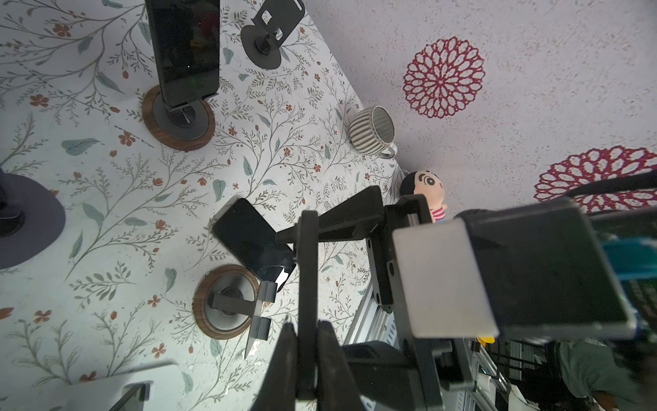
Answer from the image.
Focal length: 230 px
Input: Give the pixel coordinates of a ribbed striped cup.
Output: (372, 130)
